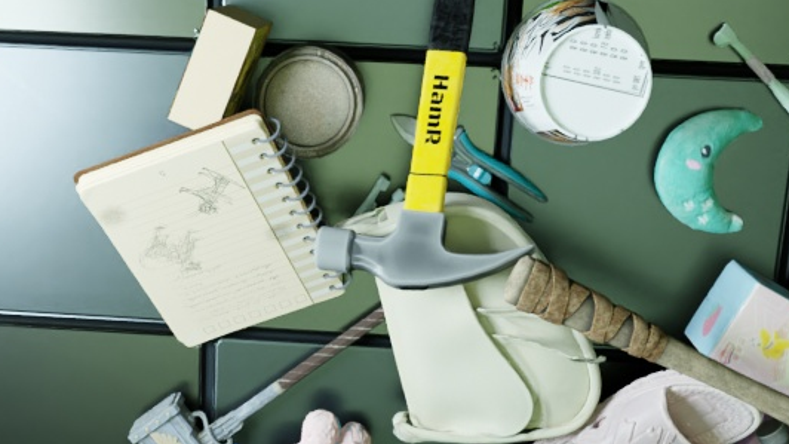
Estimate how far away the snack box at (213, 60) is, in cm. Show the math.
Opposite edges: (242, 9), (196, 129)
Real size ≈ 10.4 cm
Size in pixels = √((242 − 196)² + (129 − 9)²) = 129 px
Focal length ≈ 1360 px
Depth = focal length × real size / size in pixels = 1360 × 10.4 / 129 = 109.6 cm
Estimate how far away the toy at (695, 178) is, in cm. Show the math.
Opposite edges: (710, 109), (710, 233)
Real size ≈ 10.4 cm
Size in pixels = 233 − 109 = 124 px
Depth = focal length × real size / size in pixels = 1360 × 10.4 / 124 = 114.1 cm
